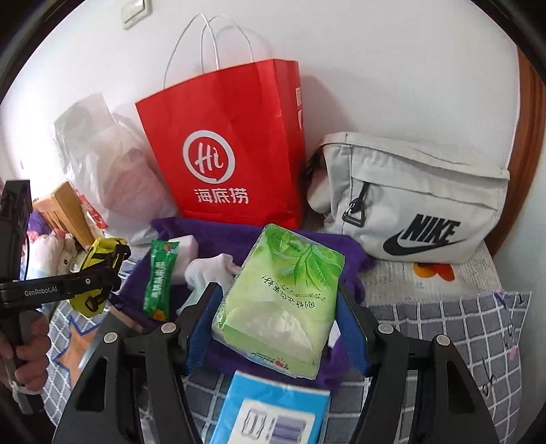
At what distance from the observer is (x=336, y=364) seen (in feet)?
0.573

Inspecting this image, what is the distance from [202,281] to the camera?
258 millimetres

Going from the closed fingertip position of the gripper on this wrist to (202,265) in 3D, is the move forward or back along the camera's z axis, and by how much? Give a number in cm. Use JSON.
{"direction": "forward", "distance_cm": 14.0}

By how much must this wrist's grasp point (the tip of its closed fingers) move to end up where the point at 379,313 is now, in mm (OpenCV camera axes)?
(131, 68, 106)

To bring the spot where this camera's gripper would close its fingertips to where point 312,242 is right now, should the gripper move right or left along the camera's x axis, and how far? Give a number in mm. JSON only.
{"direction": "right", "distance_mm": 20}

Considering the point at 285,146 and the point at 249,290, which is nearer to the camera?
the point at 249,290

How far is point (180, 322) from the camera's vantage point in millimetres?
77

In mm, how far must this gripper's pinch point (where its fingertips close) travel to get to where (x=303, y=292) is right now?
31

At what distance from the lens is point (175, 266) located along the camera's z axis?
0.289 meters

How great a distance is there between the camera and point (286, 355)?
8.2 centimetres

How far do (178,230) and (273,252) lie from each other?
1.019 feet

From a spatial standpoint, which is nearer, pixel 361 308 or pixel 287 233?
pixel 361 308

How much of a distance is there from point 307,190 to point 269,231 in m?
0.238

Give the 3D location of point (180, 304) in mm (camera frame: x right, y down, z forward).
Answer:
(-143, 106, 276)

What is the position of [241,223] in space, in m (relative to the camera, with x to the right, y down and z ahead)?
(-0.059, -0.015, 0.345)

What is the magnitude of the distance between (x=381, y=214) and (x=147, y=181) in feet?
1.317

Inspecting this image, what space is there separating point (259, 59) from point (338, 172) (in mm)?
231

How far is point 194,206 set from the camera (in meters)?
0.353

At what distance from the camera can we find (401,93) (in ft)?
0.804

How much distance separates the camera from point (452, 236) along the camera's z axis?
8.91 inches

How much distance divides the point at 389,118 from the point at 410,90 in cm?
6.9

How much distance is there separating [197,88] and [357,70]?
9.52 inches

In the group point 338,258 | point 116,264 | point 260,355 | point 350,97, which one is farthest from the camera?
point 350,97

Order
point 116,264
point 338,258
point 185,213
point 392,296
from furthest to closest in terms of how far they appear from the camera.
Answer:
point 185,213 → point 392,296 → point 116,264 → point 338,258

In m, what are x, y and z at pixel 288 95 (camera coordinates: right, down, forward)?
(0.013, -0.170, 0.222)

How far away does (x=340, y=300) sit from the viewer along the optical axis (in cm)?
10.2

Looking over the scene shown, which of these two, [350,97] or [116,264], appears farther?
[350,97]
